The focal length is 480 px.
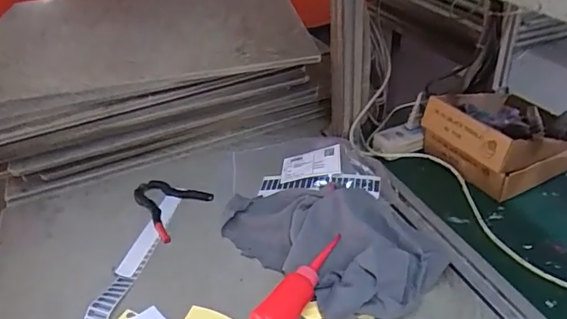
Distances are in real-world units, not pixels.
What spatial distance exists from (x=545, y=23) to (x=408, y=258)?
0.952 m

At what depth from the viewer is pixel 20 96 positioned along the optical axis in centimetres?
77.3

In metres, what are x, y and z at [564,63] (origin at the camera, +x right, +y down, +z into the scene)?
(0.734, -0.250, 1.262)

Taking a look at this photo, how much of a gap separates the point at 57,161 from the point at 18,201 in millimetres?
99

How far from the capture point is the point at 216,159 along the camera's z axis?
0.916 meters

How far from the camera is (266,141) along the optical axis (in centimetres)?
94.0

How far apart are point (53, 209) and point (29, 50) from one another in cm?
37.7

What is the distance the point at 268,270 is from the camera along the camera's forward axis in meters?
0.660

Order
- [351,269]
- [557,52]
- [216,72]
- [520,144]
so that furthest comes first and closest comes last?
[557,52]
[216,72]
[520,144]
[351,269]

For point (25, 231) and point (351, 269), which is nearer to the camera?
point (351, 269)

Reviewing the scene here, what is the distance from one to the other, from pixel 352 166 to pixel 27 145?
54.5 centimetres

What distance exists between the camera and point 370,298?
58.3cm

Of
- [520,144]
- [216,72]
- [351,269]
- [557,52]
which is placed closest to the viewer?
[351,269]

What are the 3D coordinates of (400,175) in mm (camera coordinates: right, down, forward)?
(205, 27, 839)

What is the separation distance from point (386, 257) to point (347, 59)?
393mm

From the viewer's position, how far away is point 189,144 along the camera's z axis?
36.41 inches

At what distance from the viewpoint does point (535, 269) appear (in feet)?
2.136

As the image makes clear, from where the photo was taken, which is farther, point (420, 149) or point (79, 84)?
point (420, 149)

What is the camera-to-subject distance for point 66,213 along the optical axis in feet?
2.643

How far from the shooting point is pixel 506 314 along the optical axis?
0.597m

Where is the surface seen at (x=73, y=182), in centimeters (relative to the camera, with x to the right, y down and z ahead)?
(-38.0, 4.2, 85.1)

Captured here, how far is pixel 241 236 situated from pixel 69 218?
11.99 inches
